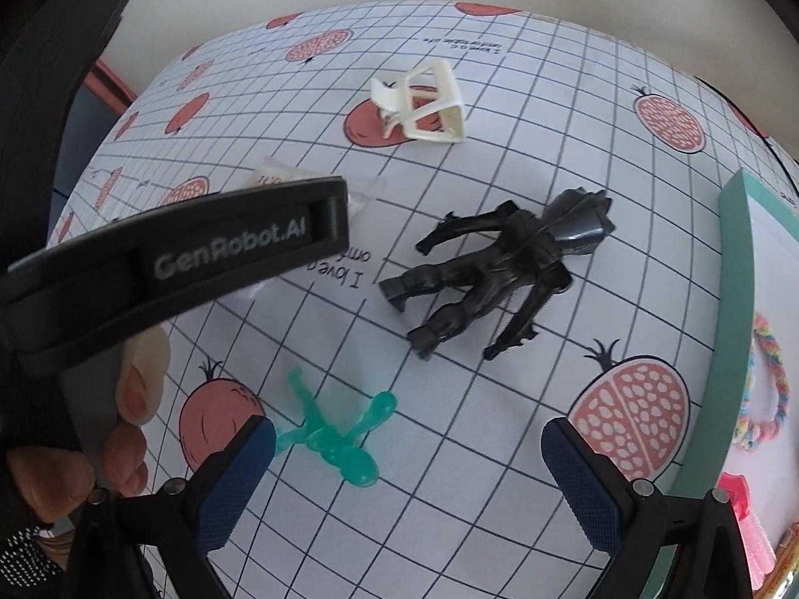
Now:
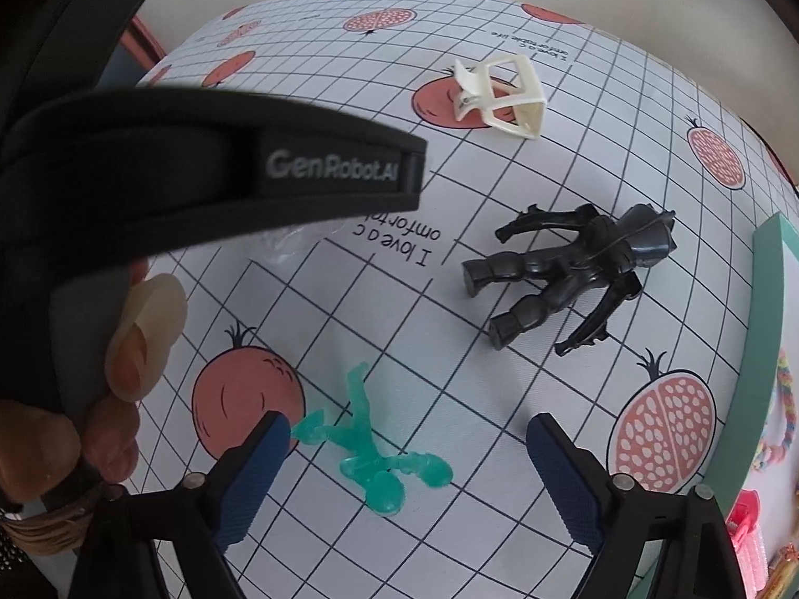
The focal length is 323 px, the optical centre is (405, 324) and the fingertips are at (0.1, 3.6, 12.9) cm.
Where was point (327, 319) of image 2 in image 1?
[279, 348]
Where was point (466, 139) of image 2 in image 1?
[394, 155]
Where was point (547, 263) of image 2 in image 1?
[464, 270]
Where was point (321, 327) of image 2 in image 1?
[274, 356]
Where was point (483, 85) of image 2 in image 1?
[402, 100]
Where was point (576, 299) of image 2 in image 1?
[508, 299]
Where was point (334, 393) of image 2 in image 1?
[290, 414]
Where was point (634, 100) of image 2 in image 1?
[573, 80]
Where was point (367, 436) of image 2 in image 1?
[321, 452]
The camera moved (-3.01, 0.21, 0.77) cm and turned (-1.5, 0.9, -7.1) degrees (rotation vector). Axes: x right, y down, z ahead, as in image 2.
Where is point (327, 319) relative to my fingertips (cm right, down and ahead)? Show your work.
In image 1: (279, 348)
Lens distortion: too large to triangulate
Depth by eye ~ 14.0 cm
Right of the camera = (x - centre x) * depth / focal length = (327 - 405) * 14.0 / 323 = -3.4 cm
Down from the camera = (y - centre y) * depth / focal length = (319 - 324) * 14.0 / 323 = -0.2 cm
Offset = (right, down, depth) - fingertips = (-3.4, -0.2, 14.0) - (0.1, 3.6, 12.9) = (-3.5, -3.8, 1.1) cm
Is that point where the fingertips would close? no
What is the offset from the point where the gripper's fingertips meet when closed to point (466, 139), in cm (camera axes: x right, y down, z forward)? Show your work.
In image 1: (394, 155)
Lens distortion: too large to triangulate
Depth by eye ~ 15.2 cm
Right of the camera ~ 3.3 cm
Down from the camera ~ -10.0 cm
Offset = (right, down, depth) - fingertips = (3.3, -10.0, 15.2) - (0.1, 3.6, 12.9) = (3.2, -13.6, 2.3) cm
Is that point where the fingertips would close? no
